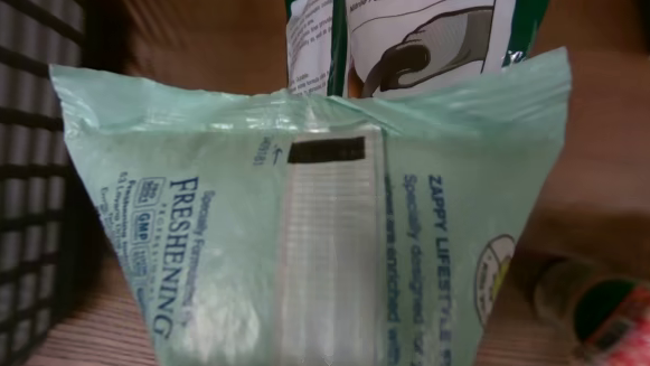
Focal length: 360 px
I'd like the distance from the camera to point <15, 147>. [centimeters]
Approximately 24.3 cm.

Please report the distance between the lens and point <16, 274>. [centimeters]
The depth is 26.1 cm.

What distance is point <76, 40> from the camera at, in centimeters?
Its depth is about 29.3 cm.

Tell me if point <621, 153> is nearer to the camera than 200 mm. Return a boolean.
false

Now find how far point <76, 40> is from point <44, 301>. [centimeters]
Around 21.1 cm, point to point.

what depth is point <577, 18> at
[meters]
0.329 m.

